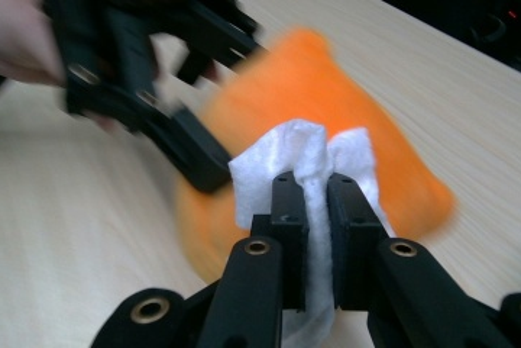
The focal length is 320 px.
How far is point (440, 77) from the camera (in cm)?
40.0
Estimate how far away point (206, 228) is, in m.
0.117
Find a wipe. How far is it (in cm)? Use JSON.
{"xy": [293, 150], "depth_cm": 10.4}
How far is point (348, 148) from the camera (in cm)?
11.5
